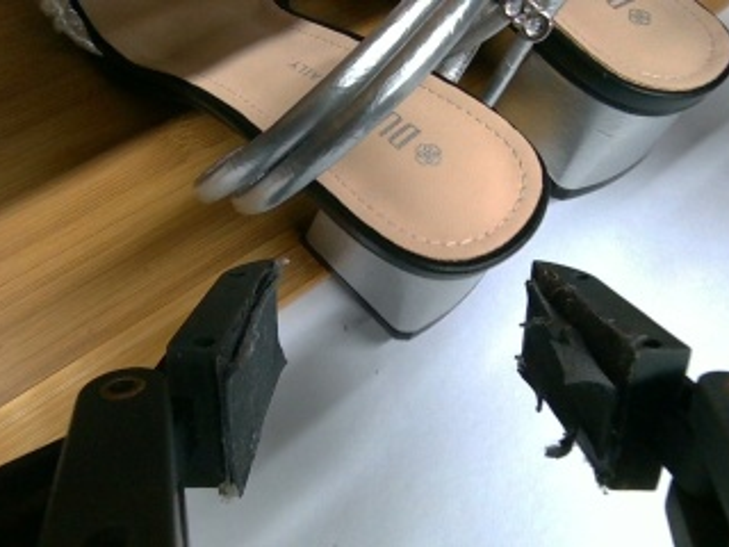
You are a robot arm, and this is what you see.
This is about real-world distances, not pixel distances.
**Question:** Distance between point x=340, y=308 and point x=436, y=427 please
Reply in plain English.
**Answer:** Point x=436, y=427 lies at a distance from point x=340, y=308 of about 51 mm.

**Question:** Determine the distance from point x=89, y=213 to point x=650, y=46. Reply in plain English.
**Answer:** The segment joining point x=89, y=213 and point x=650, y=46 has a length of 185 mm.

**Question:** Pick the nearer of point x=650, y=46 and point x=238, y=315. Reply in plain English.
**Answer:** Measured from the camera, the closer of point x=650, y=46 and point x=238, y=315 is point x=238, y=315.

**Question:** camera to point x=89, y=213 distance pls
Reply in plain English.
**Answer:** The distance between the camera and point x=89, y=213 comes out to 168 mm.

